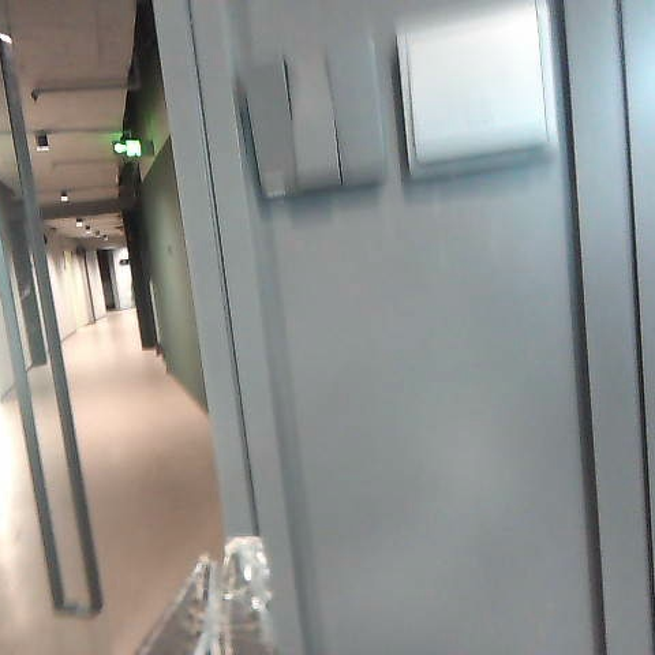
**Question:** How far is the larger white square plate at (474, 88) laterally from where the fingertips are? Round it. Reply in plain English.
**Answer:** I need to move sideways to line up with the larger white square plate at (474, 88), and the move is 11 cm right.

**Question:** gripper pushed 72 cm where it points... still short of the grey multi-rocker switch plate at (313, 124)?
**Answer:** no

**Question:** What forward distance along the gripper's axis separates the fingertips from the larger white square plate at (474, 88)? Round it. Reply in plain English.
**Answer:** The axial distance from the jaws to the larger white square plate at (474, 88) is 32 cm.

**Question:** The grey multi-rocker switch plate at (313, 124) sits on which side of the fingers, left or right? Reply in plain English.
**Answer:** With the gripper as reference, the grey multi-rocker switch plate at (313, 124) sits to the right.

